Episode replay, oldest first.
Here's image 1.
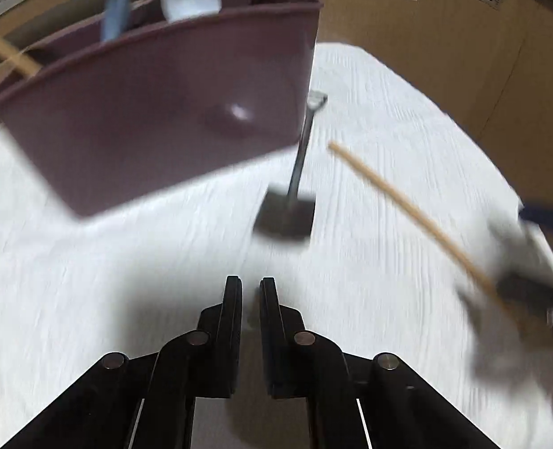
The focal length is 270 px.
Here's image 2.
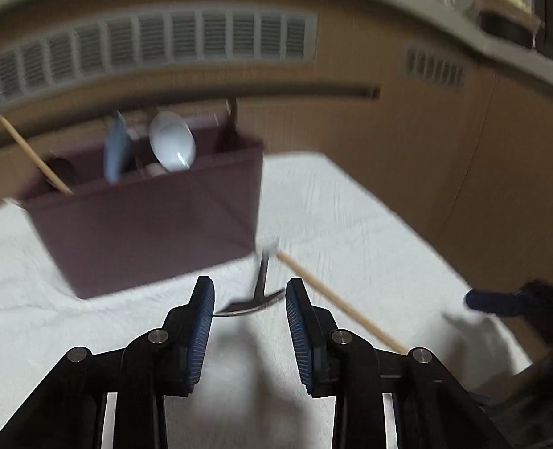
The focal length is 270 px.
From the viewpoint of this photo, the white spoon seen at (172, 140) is 19.5 centimetres away.
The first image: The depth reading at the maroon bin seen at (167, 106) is 11.8 centimetres.
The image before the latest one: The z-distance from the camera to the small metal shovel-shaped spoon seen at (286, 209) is 17.1 centimetres.
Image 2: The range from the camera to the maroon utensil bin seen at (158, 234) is 18.6 centimetres.
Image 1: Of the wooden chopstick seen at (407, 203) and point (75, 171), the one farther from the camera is the wooden chopstick seen at (407, 203).
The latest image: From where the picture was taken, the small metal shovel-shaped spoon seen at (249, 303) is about 21.4 centimetres away.
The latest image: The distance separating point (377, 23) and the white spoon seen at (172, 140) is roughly 38.7 centimetres.
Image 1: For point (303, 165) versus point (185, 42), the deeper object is point (303, 165).
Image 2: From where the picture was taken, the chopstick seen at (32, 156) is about 14.8 centimetres away.
